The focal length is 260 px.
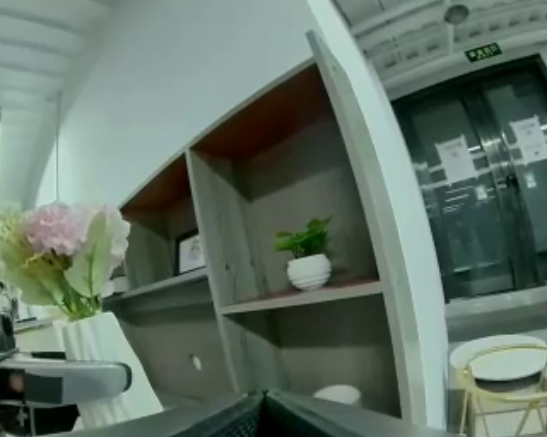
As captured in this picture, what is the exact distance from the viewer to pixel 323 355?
410 millimetres

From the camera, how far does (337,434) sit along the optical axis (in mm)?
61

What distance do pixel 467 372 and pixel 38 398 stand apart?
0.966 m

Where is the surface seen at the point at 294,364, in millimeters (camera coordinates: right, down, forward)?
(43, 277, 439)

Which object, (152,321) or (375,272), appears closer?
(375,272)

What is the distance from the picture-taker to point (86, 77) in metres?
1.316

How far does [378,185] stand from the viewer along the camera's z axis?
316 millimetres

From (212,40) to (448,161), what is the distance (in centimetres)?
314.2

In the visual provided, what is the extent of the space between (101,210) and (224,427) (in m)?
0.187

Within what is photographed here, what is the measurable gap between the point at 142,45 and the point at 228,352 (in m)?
1.122

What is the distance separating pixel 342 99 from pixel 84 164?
1.383 m

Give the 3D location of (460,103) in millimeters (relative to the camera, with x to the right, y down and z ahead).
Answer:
(2244, -1486, 2733)

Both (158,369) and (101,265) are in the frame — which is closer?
(101,265)

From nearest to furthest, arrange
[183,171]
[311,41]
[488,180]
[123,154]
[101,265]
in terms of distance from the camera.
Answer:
[101,265], [311,41], [183,171], [123,154], [488,180]

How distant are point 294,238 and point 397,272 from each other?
141 millimetres

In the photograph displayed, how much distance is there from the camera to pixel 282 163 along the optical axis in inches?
18.99

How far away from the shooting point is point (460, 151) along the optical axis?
274.2 cm

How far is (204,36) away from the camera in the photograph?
2.155ft

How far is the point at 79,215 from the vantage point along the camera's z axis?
0.558 ft

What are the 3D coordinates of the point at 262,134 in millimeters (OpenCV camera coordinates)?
(-19, -147, 447)

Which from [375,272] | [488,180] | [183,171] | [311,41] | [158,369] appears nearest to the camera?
[311,41]

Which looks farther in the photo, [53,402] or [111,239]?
[111,239]

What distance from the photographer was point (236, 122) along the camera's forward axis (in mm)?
398
